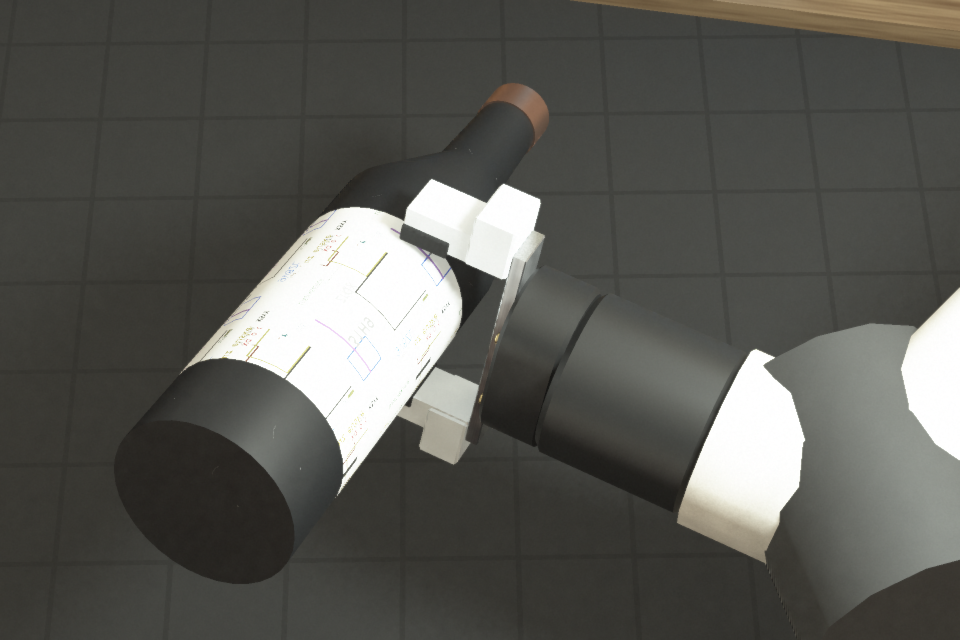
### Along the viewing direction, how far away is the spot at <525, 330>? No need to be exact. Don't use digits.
ninety-one centimetres

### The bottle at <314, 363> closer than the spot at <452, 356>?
yes

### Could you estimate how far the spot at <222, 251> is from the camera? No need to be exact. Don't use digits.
one hundred sixteen centimetres

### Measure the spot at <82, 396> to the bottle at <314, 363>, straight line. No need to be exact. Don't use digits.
twenty-eight centimetres

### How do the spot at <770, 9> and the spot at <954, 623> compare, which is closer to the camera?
the spot at <954, 623>

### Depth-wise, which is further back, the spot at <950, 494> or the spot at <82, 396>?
the spot at <82, 396>

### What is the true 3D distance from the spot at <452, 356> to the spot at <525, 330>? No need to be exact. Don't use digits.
twenty-one centimetres

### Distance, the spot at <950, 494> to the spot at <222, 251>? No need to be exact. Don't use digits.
forty-four centimetres

